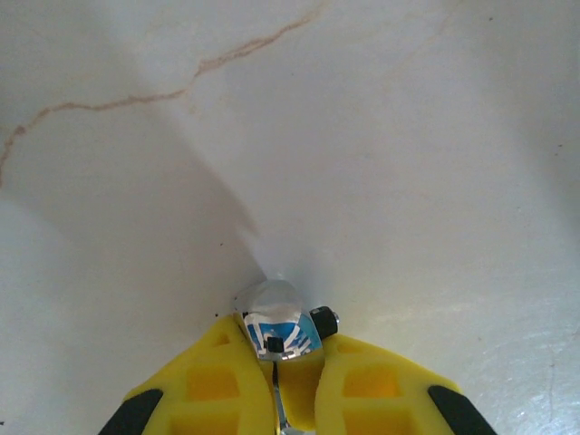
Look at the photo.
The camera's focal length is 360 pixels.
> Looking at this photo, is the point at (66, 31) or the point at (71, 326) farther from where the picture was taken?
The point at (71, 326)
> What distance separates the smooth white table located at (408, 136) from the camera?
About 3.2 inches
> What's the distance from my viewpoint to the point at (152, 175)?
About 3.3 inches
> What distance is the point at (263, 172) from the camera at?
About 3.3 inches
